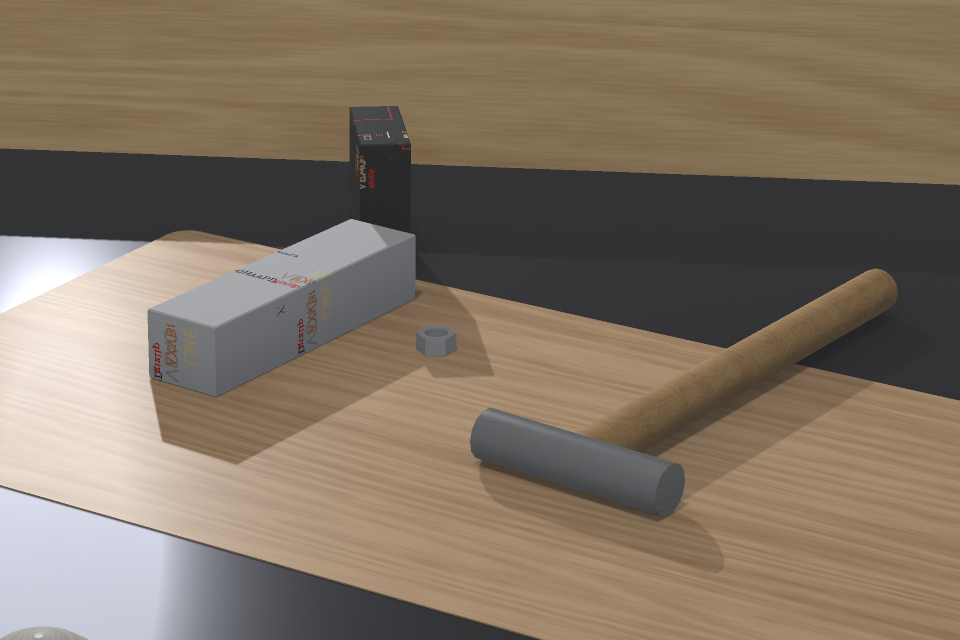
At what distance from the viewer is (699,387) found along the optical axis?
149.3cm

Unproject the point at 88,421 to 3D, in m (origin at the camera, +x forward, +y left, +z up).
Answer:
(1.496, 0.202, -0.052)

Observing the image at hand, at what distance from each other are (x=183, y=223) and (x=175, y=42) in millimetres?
188

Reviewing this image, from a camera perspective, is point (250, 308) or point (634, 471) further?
point (250, 308)

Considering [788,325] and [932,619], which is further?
[788,325]

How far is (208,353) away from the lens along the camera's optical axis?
1521 mm

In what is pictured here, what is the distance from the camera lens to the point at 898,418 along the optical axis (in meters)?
1.515

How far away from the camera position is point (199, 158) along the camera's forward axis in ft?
6.252

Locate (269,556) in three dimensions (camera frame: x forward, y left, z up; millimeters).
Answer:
(1352, 98, -110)

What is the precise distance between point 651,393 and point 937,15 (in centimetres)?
51.1

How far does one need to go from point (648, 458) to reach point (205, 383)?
263 millimetres

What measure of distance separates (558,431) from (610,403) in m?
0.107

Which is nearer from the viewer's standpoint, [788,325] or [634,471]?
[634,471]

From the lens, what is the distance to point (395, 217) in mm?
1695

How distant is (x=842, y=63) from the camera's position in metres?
1.895

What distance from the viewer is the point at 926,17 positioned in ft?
6.167

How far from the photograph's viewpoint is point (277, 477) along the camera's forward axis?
143.5cm
